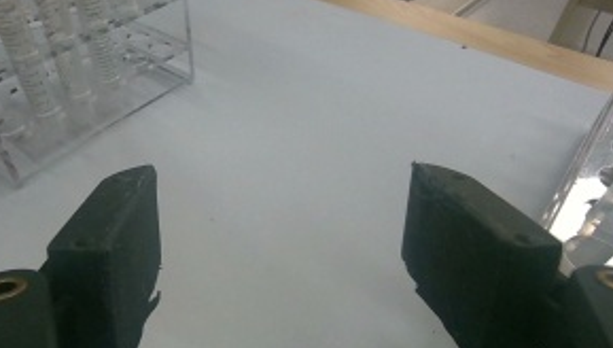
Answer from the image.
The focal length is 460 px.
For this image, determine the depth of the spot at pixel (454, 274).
Roughly 88 millimetres from the viewpoint.
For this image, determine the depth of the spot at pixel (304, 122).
Roughly 327 millimetres from the viewpoint.
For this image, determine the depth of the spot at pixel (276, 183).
Roughly 280 millimetres from the viewpoint.
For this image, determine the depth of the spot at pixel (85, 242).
Roughly 69 millimetres from the viewpoint.
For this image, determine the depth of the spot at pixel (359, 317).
Roughly 218 millimetres from the viewpoint.
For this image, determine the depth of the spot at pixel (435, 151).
Roughly 315 millimetres from the viewpoint.
